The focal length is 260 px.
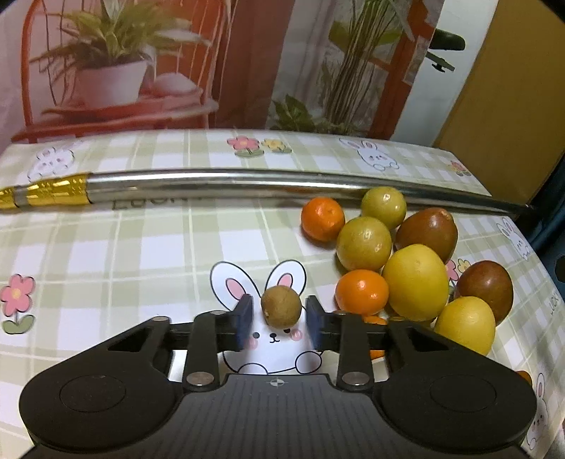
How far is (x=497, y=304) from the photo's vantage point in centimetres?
16.3

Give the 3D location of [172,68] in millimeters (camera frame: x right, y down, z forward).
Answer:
(-190, -305, 375)

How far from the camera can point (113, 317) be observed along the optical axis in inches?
5.79

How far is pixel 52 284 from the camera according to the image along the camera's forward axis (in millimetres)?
145

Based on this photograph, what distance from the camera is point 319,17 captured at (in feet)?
1.22

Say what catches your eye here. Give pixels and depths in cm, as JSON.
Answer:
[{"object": "small round brown fruit", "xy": [281, 306], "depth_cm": 14.7}, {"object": "checked table", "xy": [141, 254], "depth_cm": 18.3}]

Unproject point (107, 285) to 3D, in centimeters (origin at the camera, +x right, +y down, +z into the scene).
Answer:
(-12.3, 3.3, 16.0)

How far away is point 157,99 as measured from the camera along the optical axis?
0.41 metres

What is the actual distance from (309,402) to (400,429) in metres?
0.02

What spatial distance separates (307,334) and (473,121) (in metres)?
0.62

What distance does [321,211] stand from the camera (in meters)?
0.22

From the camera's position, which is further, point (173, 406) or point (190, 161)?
point (190, 161)

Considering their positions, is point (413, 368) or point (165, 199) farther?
point (165, 199)

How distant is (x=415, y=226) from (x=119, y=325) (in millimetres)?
245

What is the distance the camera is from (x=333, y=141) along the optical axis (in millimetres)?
376

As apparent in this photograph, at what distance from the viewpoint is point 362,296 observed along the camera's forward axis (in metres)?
0.17

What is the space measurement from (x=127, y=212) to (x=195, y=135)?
0.507 ft

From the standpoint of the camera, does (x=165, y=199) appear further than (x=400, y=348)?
Yes
